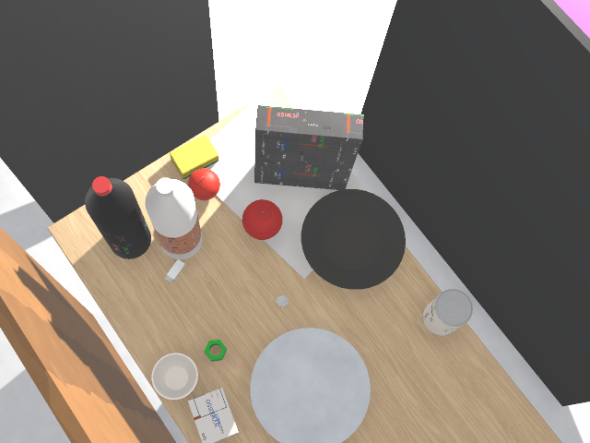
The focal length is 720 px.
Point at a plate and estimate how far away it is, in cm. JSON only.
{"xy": [310, 388], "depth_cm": 142.5}
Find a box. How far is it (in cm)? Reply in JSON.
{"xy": [213, 416], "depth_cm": 137.0}
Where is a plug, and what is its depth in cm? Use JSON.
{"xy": [174, 270], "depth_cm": 148.1}
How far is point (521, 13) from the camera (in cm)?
135.7
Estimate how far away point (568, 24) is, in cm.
128.1
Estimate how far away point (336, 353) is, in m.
1.44
